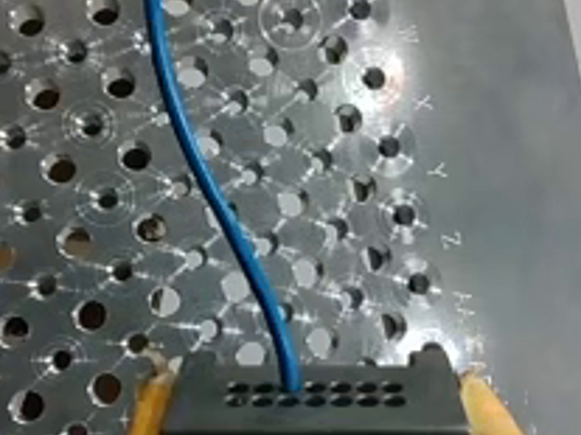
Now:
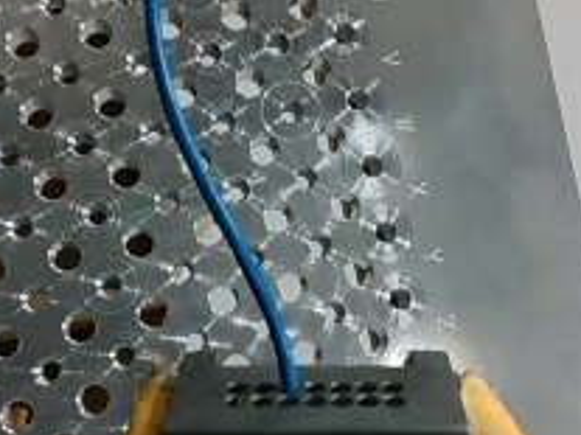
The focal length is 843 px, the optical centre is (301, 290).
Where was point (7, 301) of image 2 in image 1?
[15, 289]
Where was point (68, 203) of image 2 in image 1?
[77, 186]
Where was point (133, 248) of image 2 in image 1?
[144, 233]
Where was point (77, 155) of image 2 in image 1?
[85, 137]
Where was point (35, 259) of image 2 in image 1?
[44, 245]
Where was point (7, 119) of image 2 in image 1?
[12, 100]
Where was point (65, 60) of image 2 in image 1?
[72, 38]
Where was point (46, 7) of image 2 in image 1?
out of view
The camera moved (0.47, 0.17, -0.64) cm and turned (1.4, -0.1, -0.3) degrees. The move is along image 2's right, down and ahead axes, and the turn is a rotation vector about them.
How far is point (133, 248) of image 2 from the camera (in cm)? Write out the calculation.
In image 1: (144, 233)
Lens distortion: small
Without the rotation = (144, 233) rotated by (-1.4, 0.1, 0.3) degrees = (146, 253)
Parallax in x = 146 − 133 = 13 px
Pixels from centre = 146 − 301 = -155 px
Depth = (focal length × move right − pixels from centre × move ahead) / parallax = (843 × 0.47 − (-155) × (-0.64)) / 13 = (396.21 − 99.2) / 13 = 297.01 / 13 = 22.8 cm
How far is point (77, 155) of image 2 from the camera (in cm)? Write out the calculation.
In image 1: (85, 137)
Lens distortion: small
Without the rotation = (85, 137) rotated by (-1.4, 0.1, 0.3) degrees = (88, 157)
Parallax in x = 88 − 77 = 11 px
Pixels from centre = 88 − 301 = -213 px
Depth = (focal length × move right − pixels from centre × move ahead) / parallax = (843 × 0.47 − (-213) × (-0.64)) / 11 = (396.21 − 136.32) / 11 = 259.89 / 11 = 23.6 cm
